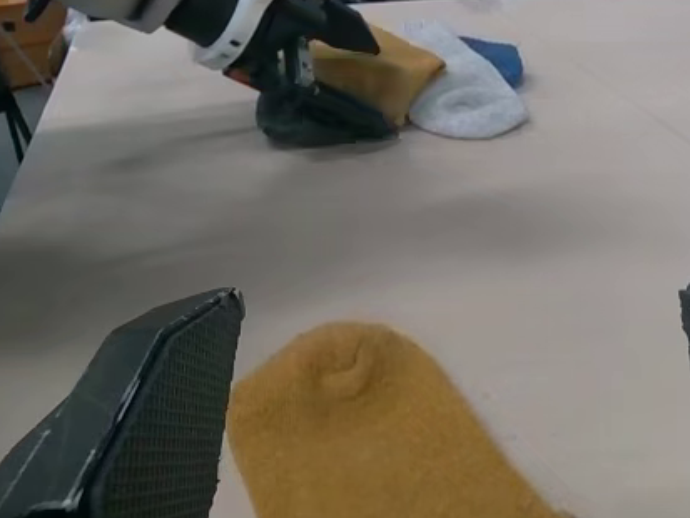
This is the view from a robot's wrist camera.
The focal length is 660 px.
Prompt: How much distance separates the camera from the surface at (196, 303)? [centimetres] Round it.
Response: About 9 cm.

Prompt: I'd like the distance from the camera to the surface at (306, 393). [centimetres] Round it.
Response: About 21 cm.

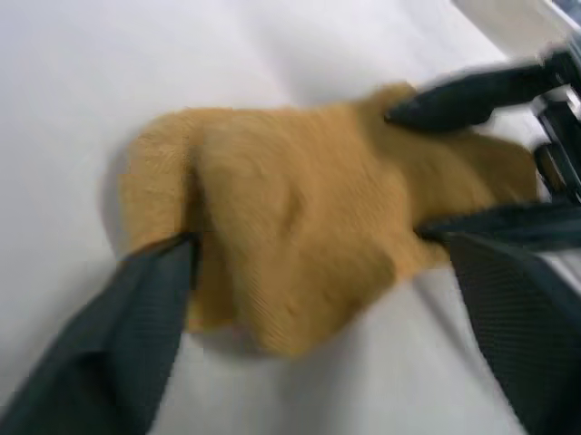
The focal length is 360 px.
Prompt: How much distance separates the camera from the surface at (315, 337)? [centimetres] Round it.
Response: About 10 cm.

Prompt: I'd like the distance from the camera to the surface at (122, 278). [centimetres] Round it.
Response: About 7 cm.

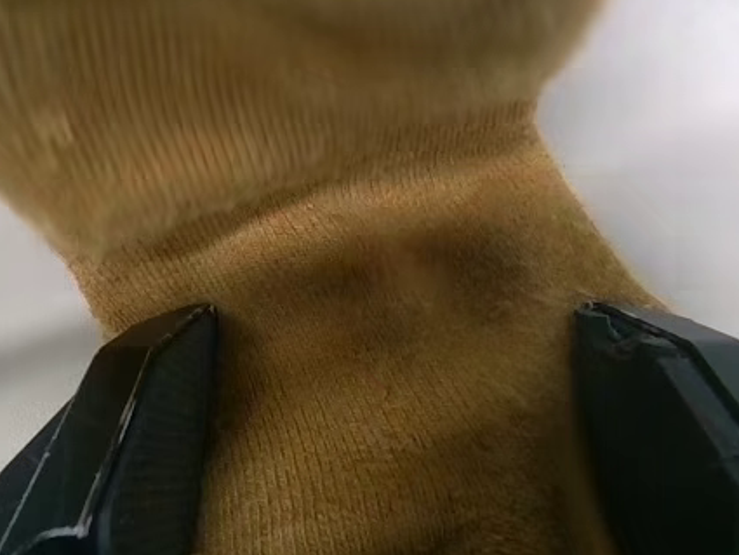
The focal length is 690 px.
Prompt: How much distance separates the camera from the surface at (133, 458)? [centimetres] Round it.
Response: About 6 cm.

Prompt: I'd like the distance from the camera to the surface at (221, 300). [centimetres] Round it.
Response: About 9 cm.

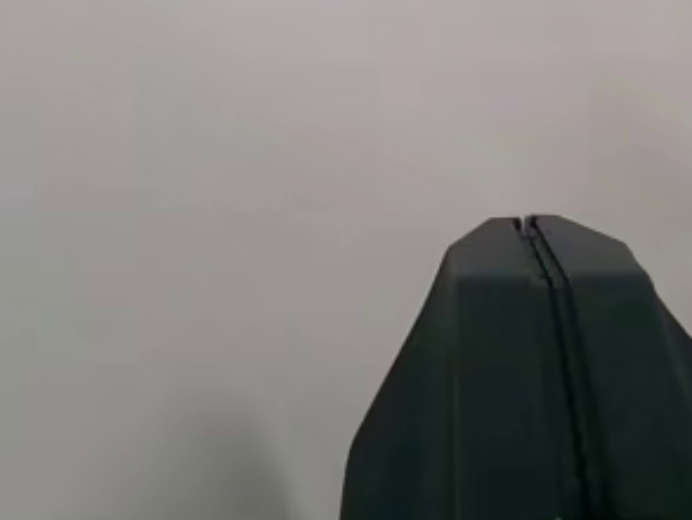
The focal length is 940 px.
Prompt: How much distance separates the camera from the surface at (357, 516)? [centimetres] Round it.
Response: About 6 cm.

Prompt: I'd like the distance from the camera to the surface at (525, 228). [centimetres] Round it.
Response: About 9 cm.

